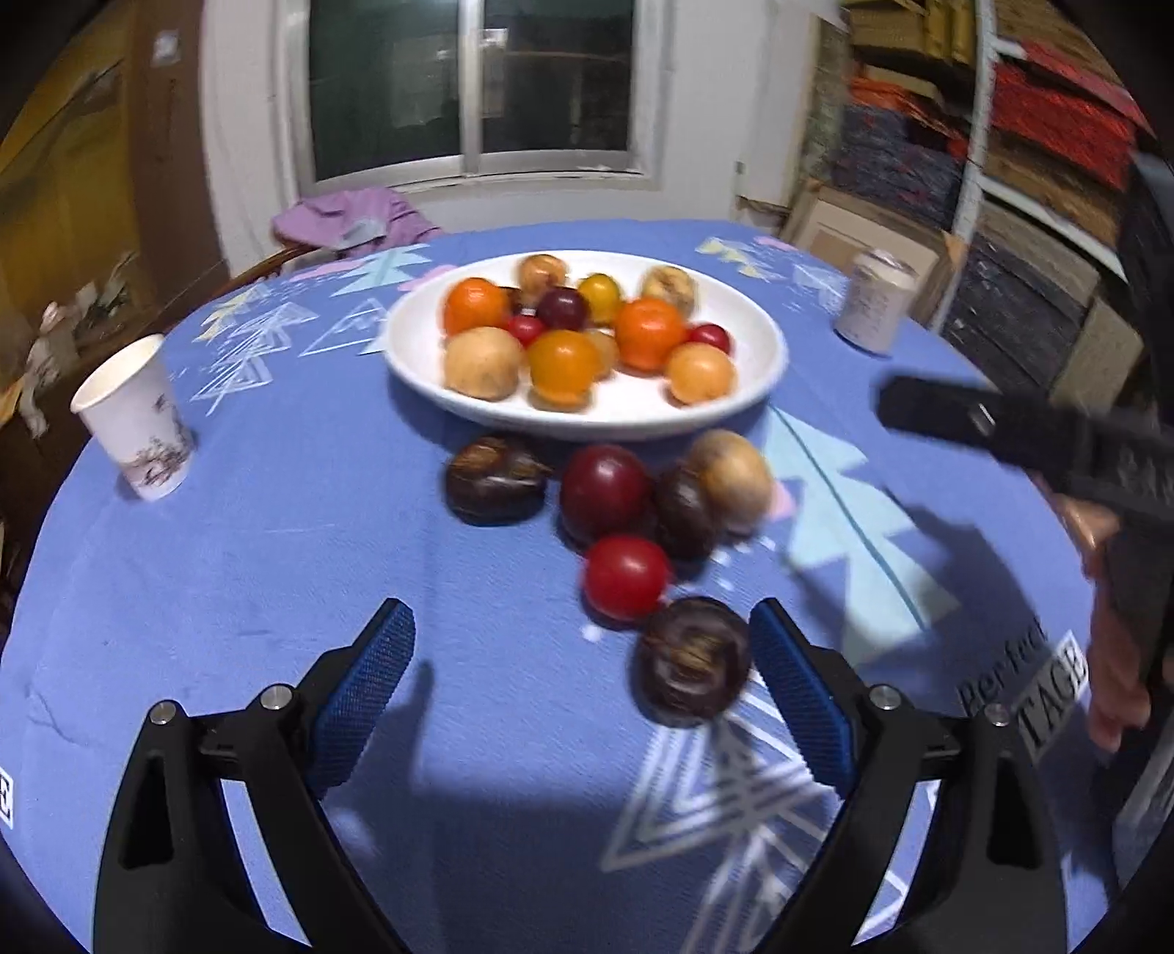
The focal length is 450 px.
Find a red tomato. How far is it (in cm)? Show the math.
Position in the image: (626, 577)
Opposite edges: (604, 620), (642, 537)
Size in pixels = sqrt((642 - 604)^2 + (620 - 537)^2) = 91 px
True size ≈ 3.2 cm
Depth = focal length * true size / size in pixels = 450 * 3.2 / 91 = 15.8 cm
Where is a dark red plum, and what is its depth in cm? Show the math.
Position in the image: (606, 496)
Opposite edges: (558, 499), (653, 490)
Size in pixels = sqrt((653 - 558)^2 + (499 - 490)^2) = 95 px
True size ≈ 3.6 cm
Depth = focal length * true size / size in pixels = 450 * 3.6 / 95 = 17.1 cm
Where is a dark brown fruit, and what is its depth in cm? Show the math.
Position in the image: (496, 481)
Opposite edges: (445, 471), (544, 491)
Size in pixels = sqrt((544 - 445)^2 + (491 - 471)^2) = 101 px
True size ≈ 4.3 cm
Depth = focal length * true size / size in pixels = 450 * 4.3 / 101 = 19.2 cm
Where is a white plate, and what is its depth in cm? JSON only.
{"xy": [764, 346], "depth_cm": 26.5}
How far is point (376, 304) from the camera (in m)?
0.353
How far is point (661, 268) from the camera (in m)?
0.289
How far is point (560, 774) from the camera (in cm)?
12.1
